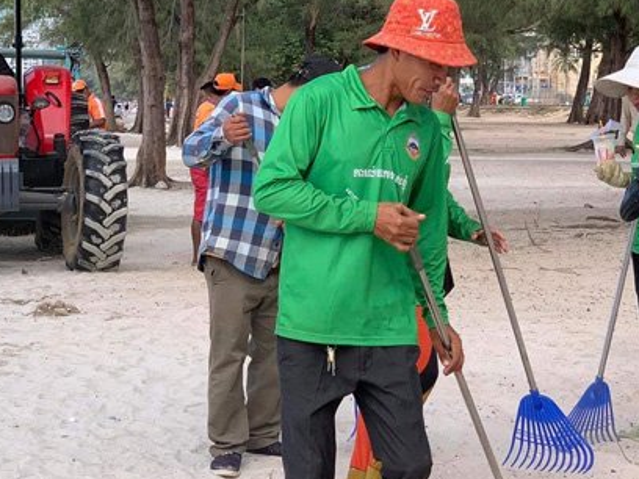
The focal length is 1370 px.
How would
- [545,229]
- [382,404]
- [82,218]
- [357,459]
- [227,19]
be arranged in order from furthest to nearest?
[227,19] → [545,229] → [82,218] → [357,459] → [382,404]

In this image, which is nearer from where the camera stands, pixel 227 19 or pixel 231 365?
pixel 231 365

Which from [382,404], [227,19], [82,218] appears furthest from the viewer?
[227,19]

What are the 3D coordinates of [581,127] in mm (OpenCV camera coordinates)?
(11235, -4800, 58283)

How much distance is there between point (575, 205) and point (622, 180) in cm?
1320

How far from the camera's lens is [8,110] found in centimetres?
1241

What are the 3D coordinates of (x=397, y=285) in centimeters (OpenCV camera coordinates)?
(24, 14, 421)

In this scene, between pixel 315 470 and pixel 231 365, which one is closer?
pixel 315 470

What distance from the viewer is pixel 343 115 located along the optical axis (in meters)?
4.06

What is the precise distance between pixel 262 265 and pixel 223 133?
607mm

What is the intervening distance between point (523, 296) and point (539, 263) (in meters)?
2.00

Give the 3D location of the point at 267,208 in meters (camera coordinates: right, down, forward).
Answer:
(-0.15, -0.09, 4.04)

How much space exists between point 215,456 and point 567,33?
40270 millimetres

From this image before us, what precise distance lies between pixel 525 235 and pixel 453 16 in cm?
1178

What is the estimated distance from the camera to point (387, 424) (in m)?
4.19

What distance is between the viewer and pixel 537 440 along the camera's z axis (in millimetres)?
5919

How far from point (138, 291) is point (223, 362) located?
17.7 ft

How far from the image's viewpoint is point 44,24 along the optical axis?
167 ft

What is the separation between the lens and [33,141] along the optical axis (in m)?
13.4

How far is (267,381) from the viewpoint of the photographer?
660 cm

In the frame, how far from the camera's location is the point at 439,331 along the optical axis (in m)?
4.51

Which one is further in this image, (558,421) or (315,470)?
(558,421)

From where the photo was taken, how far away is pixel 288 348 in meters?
4.21
